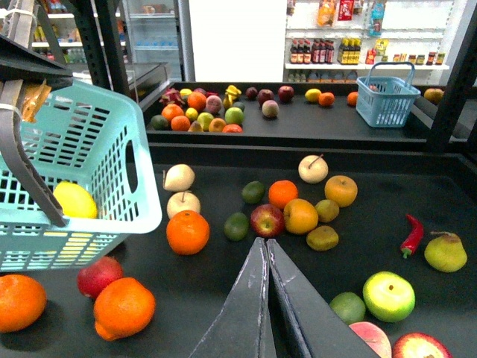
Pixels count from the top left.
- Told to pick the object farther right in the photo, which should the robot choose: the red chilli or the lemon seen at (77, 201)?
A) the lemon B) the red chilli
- B) the red chilli
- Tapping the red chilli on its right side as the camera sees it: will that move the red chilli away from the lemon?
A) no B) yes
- A) no
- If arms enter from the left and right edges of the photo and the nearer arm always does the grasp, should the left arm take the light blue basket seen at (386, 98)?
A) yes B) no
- B) no
